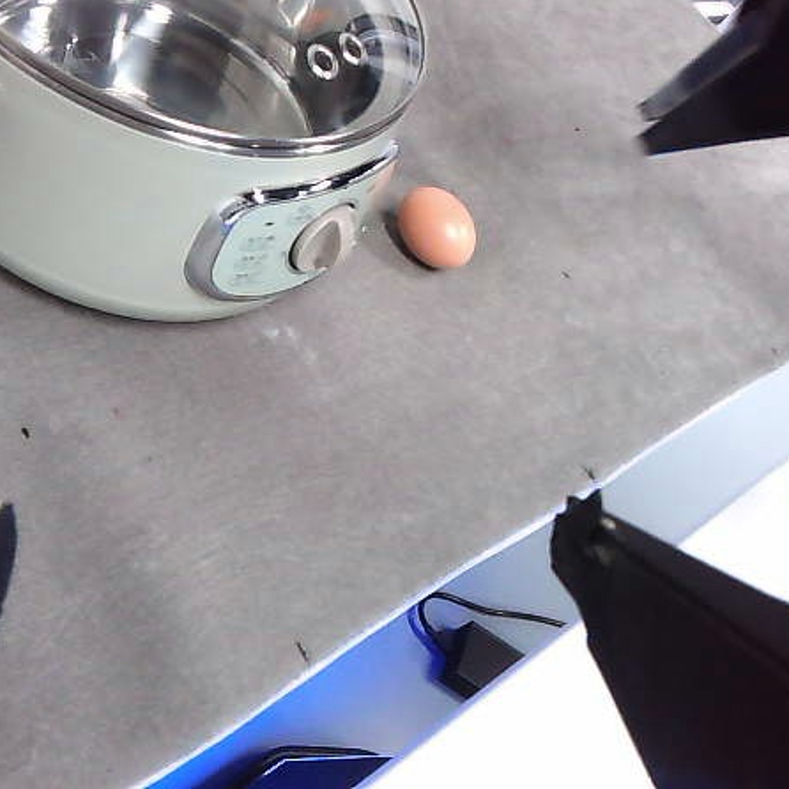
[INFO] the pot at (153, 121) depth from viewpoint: 0.299 m
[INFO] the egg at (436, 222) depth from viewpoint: 0.513 m
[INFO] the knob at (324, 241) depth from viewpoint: 0.383 m
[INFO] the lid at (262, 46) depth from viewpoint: 0.460 m
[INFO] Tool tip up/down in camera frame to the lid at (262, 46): up
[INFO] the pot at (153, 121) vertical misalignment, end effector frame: up: 0.052 m
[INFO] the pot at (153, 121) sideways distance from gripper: left: 0.051 m
